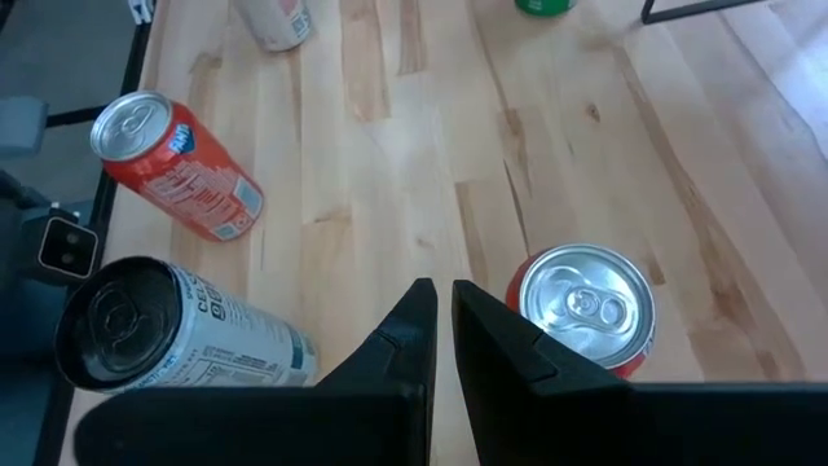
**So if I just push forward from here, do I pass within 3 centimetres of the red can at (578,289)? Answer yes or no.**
no

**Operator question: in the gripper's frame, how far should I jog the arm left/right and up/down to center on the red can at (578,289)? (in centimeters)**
right: 5.9, then down: 3.0

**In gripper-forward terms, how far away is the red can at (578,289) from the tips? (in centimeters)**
6.2

